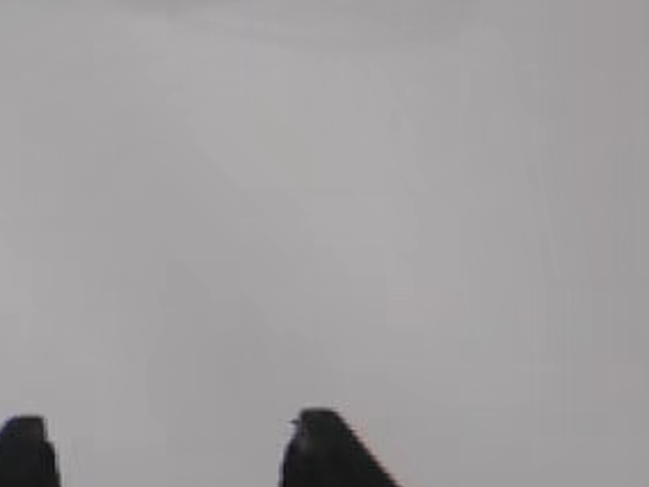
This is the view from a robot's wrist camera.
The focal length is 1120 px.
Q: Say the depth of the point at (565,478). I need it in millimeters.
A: about 361 millimeters
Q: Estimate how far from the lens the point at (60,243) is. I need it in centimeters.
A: about 35.3 centimeters
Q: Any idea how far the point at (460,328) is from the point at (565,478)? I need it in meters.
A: about 0.055 meters
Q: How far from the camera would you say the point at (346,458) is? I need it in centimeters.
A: about 10.7 centimeters
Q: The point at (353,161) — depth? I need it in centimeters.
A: about 36.7 centimeters
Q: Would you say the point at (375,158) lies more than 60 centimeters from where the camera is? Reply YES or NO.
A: NO
